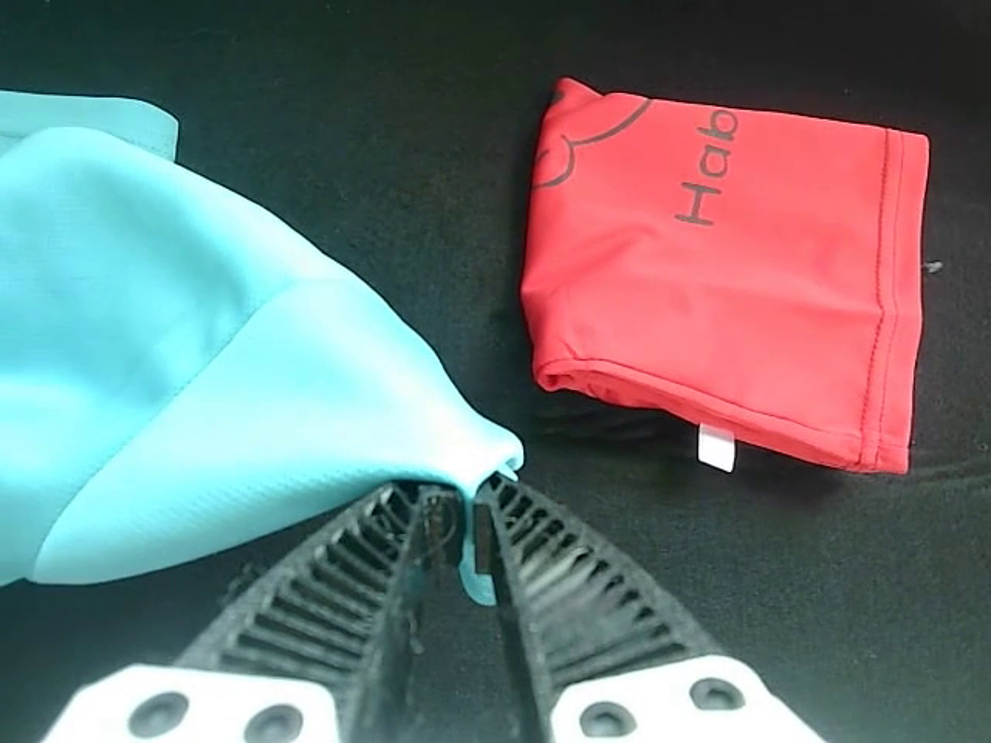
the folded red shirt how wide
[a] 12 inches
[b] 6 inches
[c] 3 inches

b

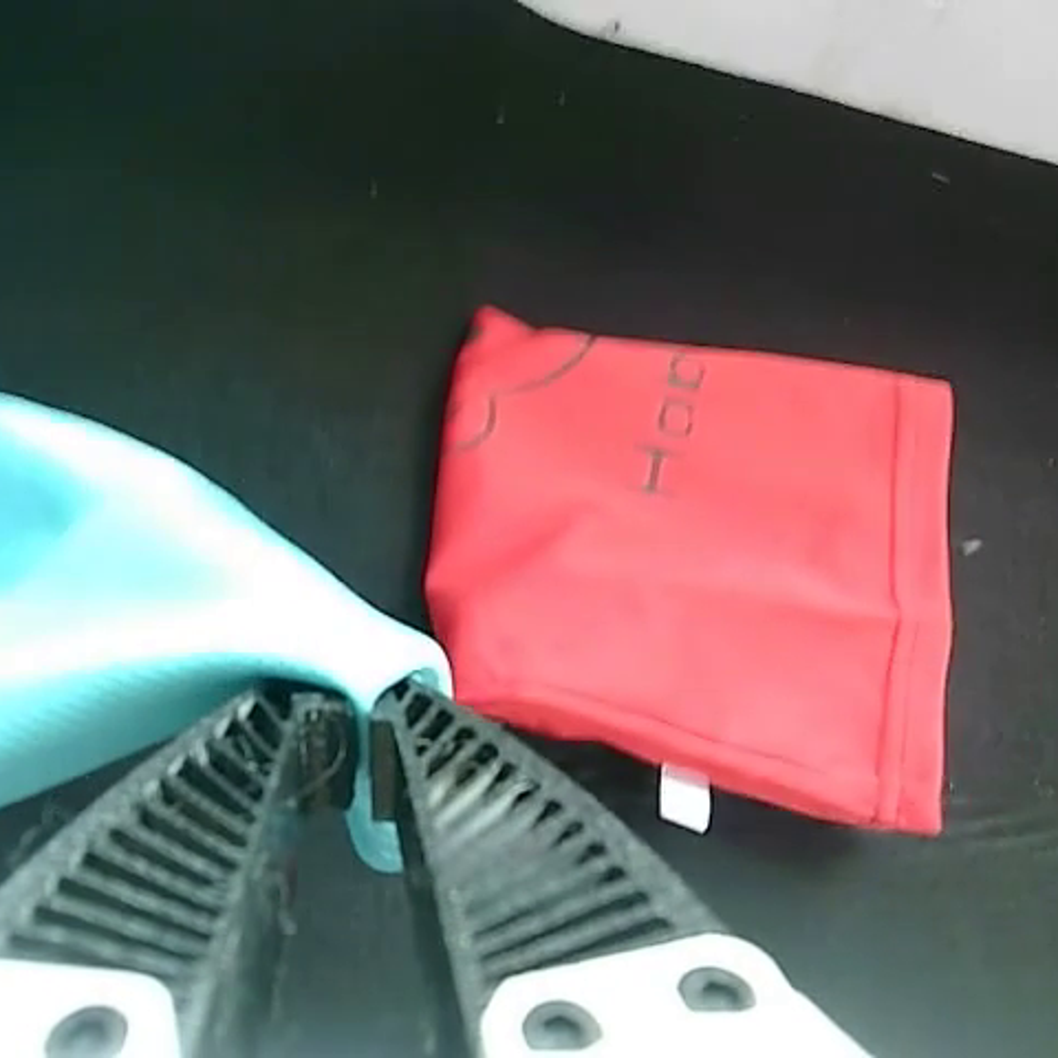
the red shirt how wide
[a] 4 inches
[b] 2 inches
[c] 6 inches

c

